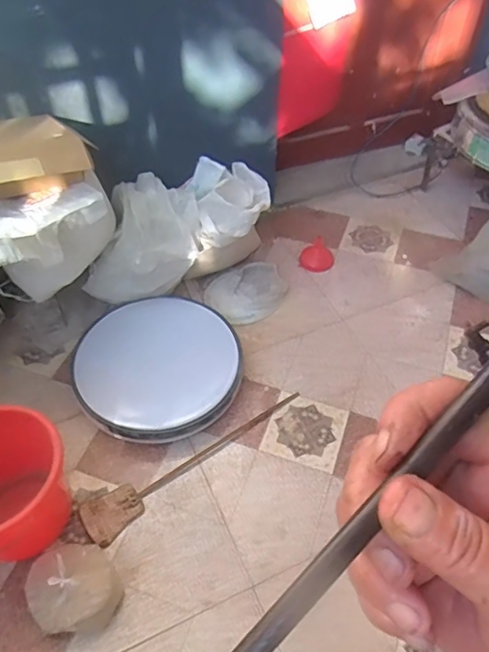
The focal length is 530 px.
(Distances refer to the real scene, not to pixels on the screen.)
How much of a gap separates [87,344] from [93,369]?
92mm

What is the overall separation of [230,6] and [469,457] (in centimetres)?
171.6

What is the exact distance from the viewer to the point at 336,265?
1.93 meters

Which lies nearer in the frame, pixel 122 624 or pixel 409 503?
pixel 409 503

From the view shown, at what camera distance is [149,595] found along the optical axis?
119.0 cm

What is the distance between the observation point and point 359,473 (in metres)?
0.19

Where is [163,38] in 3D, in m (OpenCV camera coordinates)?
(-0.237, -0.836, 1.560)

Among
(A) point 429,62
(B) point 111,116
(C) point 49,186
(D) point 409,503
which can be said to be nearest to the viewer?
(D) point 409,503

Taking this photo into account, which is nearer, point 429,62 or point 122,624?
point 122,624

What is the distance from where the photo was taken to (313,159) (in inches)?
92.15

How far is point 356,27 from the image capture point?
6.550 feet

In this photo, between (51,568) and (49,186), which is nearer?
(51,568)

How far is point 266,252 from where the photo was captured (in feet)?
6.62

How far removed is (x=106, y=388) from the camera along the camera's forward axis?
4.845 ft

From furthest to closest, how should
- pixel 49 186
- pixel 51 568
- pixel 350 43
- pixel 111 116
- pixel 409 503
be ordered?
pixel 350 43
pixel 111 116
pixel 49 186
pixel 51 568
pixel 409 503

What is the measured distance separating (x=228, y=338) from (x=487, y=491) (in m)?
1.43

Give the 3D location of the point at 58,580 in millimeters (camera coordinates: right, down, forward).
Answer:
(-394, 540, 1124)

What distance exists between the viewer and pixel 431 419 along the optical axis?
182 millimetres

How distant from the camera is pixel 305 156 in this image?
2.30 m

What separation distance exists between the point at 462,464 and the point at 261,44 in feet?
5.81

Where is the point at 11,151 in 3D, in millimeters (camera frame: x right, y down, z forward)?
(-572, -428, 1310)

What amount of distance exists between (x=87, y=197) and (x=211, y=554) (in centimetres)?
92.8

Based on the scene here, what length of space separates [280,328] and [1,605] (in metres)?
1.05
